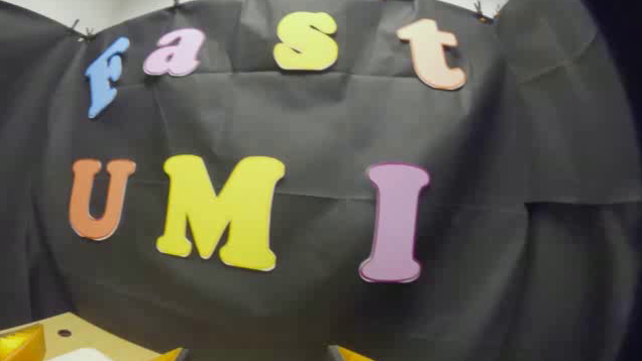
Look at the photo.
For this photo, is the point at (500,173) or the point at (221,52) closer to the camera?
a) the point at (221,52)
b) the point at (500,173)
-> b
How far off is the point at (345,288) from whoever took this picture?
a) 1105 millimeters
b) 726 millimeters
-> b
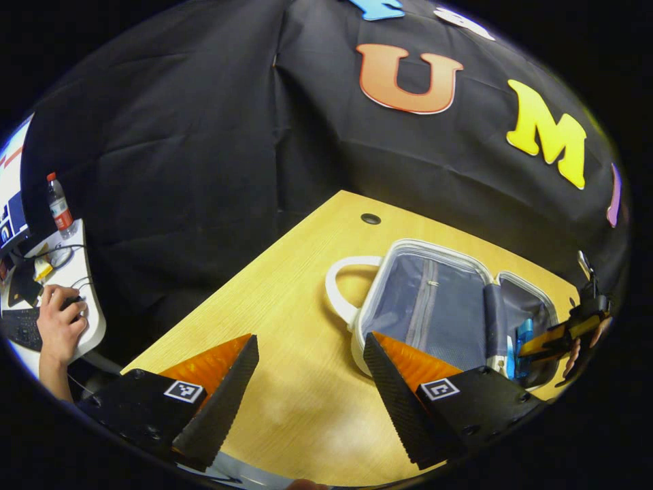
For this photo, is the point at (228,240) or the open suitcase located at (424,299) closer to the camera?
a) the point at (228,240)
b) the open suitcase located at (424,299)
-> b
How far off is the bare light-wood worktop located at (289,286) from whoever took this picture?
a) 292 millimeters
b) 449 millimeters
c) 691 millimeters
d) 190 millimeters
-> a
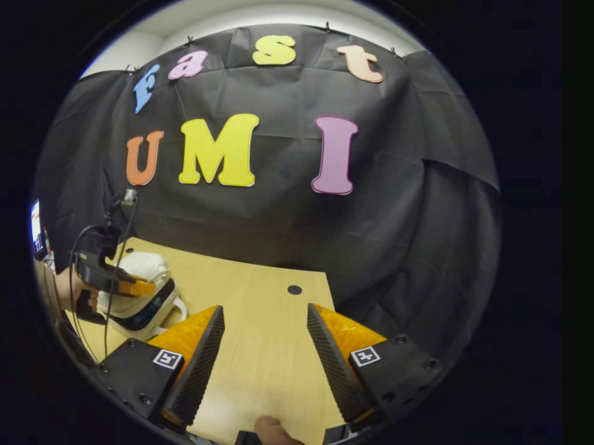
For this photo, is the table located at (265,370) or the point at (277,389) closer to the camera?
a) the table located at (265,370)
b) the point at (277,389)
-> b
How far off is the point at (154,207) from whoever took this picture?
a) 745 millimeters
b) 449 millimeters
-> a
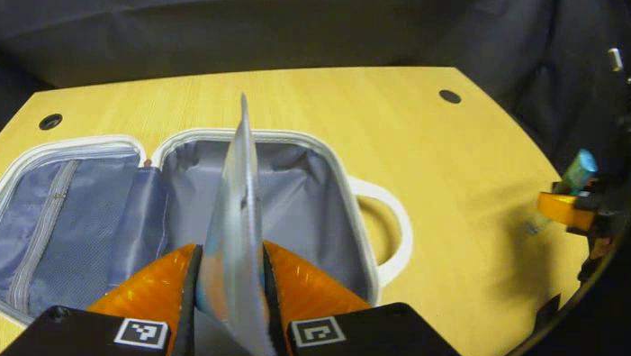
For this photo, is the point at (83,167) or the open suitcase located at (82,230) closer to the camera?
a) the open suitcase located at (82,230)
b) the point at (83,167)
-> a
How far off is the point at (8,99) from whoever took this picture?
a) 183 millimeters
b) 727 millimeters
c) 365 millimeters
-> c
